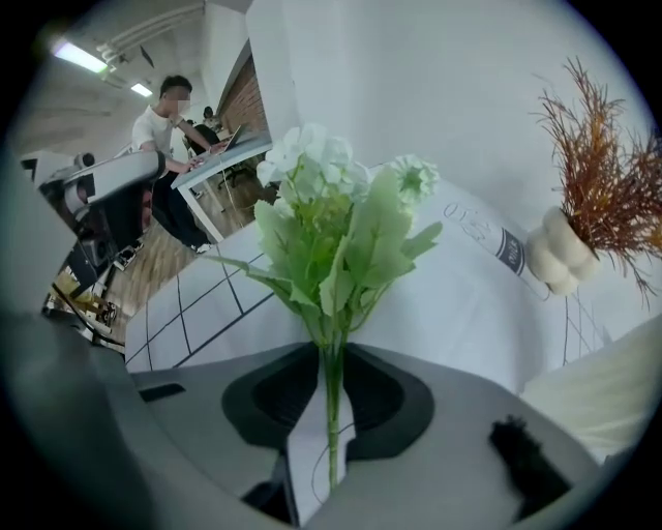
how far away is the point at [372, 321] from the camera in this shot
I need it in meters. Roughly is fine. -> Approximately 0.12 meters.
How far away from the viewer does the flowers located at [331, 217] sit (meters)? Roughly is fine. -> Around 0.11 meters.
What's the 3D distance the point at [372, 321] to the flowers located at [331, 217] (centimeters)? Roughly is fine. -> It's about 8 centimeters.
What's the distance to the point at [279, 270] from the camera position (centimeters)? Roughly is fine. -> 11 centimeters, roughly.
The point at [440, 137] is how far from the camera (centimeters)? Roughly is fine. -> The depth is 29 centimeters.
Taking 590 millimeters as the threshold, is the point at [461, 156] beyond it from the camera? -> no
